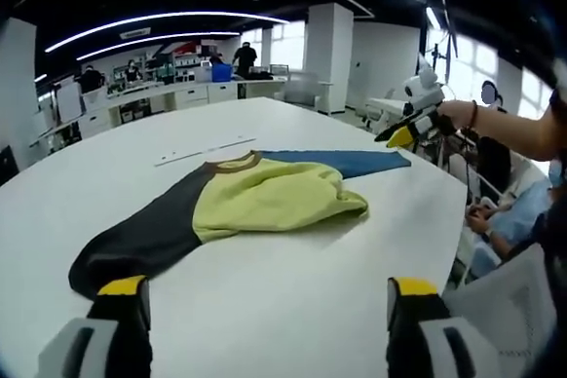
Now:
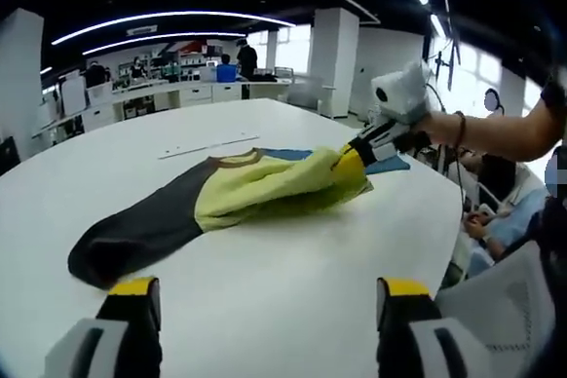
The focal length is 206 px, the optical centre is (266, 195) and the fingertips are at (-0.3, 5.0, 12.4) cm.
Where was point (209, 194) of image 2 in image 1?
[207, 202]
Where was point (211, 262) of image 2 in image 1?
[211, 274]
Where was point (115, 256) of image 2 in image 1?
[114, 273]
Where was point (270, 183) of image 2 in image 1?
[269, 188]
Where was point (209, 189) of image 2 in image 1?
[207, 197]
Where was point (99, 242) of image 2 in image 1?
[98, 259]
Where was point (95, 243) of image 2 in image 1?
[94, 260]
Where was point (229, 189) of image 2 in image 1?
[227, 196]
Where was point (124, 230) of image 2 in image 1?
[122, 244]
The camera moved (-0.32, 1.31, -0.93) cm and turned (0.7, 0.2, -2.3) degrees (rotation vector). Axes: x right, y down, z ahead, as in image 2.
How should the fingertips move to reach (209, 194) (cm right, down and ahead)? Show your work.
In image 1: (207, 202)
Lens distortion: small
Corrected for the turn = (207, 202) rotated by (-0.7, -0.2, 2.3) degrees = (206, 202)
Parallax in y = 202 - 194 = 8 px, too small to triangulate
Depth by eye ≈ 34.2 cm
Right of the camera ≈ -9.7 cm
Down from the camera ≈ -0.2 cm
Offset = (right, down, depth) - fingertips = (-9.7, -0.2, 34.2) - (-0.3, 5.0, 12.4) = (-9.4, -5.2, 21.8) cm
Is that point where the fingertips would close? no
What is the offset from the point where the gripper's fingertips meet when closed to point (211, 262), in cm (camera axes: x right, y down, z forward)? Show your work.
In image 1: (211, 274)
Lens distortion: too large to triangulate
Depth by eye ≈ 24.0 cm
Right of the camera ≈ -6.8 cm
Down from the camera ≈ 8.3 cm
Offset = (right, down, depth) - fingertips = (-6.8, 8.3, 24.0) - (-0.3, 5.0, 12.4) = (-6.5, 3.3, 11.6) cm
Is that point where the fingertips would close? no
